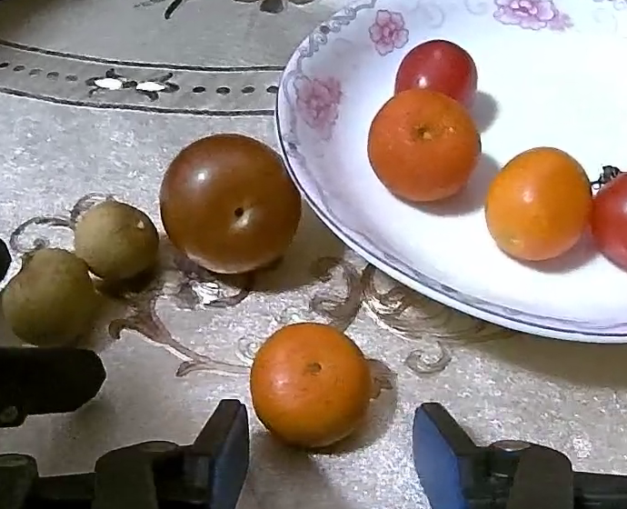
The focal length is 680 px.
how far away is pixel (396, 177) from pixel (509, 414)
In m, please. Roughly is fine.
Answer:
0.08 m
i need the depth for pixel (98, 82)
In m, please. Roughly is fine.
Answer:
Estimated at 0.27 m.
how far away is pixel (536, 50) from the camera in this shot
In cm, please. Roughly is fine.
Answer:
About 26 cm.
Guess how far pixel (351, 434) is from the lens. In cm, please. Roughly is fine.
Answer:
Looks like 17 cm.
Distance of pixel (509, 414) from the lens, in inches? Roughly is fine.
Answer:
The depth is 7 in.
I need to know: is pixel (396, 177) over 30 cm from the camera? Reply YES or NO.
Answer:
NO
